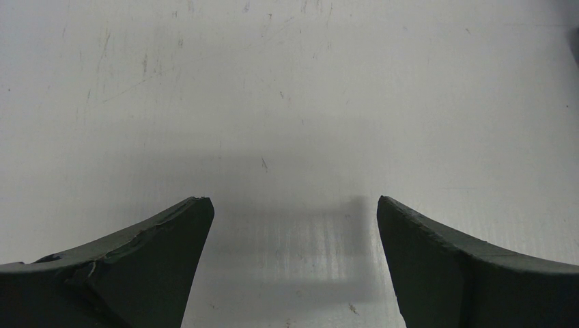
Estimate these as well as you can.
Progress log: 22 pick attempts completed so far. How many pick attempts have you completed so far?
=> 22 pick attempts
How far is the table at (287, 82) from where the picture was taken, in centimetres?
=> 18.7 cm
please estimate depth for the spot at pixel (514, 179)
Give it in centimetres.
=> 17.6 cm
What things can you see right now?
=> Two dark gripper fingers and a scuffed grey surface.
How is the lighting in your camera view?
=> The lighting is rather dim, with soft shadows on the surface.
From the camera, how far is the spot at pixel (362, 266), in centimetres?
=> 15.9 cm
I'd like the distance from the camera to the spot at pixel (210, 215). Give it in centimetres.
=> 15.4 cm
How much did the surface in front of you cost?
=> I can't tell its price from the photo.
